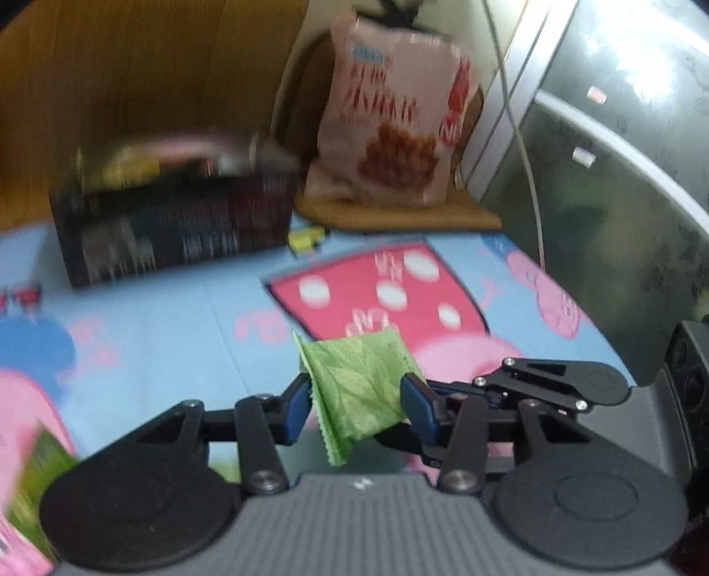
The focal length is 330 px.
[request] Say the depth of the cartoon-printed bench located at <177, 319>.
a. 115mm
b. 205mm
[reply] b. 205mm
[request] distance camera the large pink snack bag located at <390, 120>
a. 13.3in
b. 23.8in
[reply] a. 13.3in
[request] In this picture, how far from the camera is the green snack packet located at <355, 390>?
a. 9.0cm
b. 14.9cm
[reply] b. 14.9cm
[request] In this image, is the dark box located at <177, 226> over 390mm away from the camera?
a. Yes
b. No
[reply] b. No
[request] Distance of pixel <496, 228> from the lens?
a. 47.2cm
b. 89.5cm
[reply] a. 47.2cm
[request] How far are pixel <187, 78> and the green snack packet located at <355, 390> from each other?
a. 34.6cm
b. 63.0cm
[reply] a. 34.6cm
